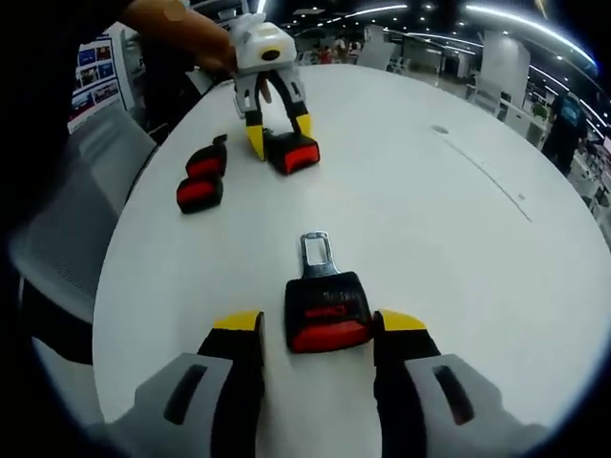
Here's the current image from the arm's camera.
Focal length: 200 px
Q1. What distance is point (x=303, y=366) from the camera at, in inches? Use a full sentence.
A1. The camera is separated from point (x=303, y=366) by 4.2 inches.

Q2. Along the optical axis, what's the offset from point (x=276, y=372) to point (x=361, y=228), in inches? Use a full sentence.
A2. The front-to-back separation from point (x=276, y=372) back to point (x=361, y=228) is 2.9 inches.

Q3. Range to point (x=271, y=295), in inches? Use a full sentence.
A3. The depth at point (x=271, y=295) is 5.6 inches.

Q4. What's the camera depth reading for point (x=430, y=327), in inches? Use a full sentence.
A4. The distance between the lens and point (x=430, y=327) is 4.5 inches.

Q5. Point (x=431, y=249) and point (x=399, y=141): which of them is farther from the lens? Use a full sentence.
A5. Of point (x=431, y=249) and point (x=399, y=141), the one farther from the camera is point (x=399, y=141).

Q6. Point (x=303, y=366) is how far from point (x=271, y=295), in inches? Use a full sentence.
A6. From point (x=271, y=295) to point (x=303, y=366) it is 2.3 inches.

